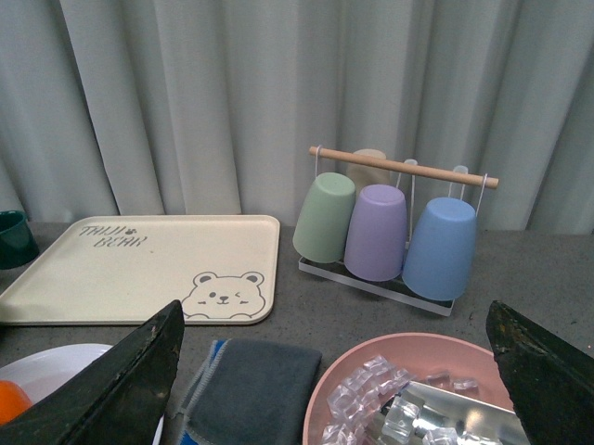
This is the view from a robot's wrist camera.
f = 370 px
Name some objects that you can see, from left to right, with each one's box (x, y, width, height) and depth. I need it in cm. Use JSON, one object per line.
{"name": "cream bear tray", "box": [0, 215, 279, 110], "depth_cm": 57.6}
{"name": "white plate", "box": [0, 344, 163, 101], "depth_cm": 40.5}
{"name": "green cup", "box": [0, 210, 39, 60], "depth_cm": 58.9}
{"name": "dark gray cloth", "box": [180, 339, 141, 106], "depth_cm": 37.5}
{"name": "green cup", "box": [293, 172, 62, 91], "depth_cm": 47.3}
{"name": "cup drying rack", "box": [298, 146, 200, 170], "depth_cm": 50.7}
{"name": "pink bowl", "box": [303, 333, 210, 112], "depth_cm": 33.5}
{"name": "clear plastic ice cube", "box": [327, 384, 36, 42], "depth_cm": 29.8}
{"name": "clear plastic ice cube", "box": [342, 367, 37, 30], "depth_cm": 30.9}
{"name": "purple cup", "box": [344, 184, 63, 98], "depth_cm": 44.4}
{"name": "beige cup", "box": [346, 148, 44, 49], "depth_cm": 54.2}
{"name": "clear plastic ice cube", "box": [363, 355, 33, 21], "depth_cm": 31.9}
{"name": "clear plastic ice cube", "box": [379, 368, 36, 27], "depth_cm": 31.3}
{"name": "clear plastic ice cube", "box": [381, 396, 39, 48], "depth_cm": 28.2}
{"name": "blue cup", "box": [402, 197, 74, 104], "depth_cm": 41.1}
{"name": "clear plastic ice cube", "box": [425, 370, 26, 20], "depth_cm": 32.4}
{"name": "clear plastic ice cube", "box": [452, 377, 27, 22], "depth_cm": 31.6}

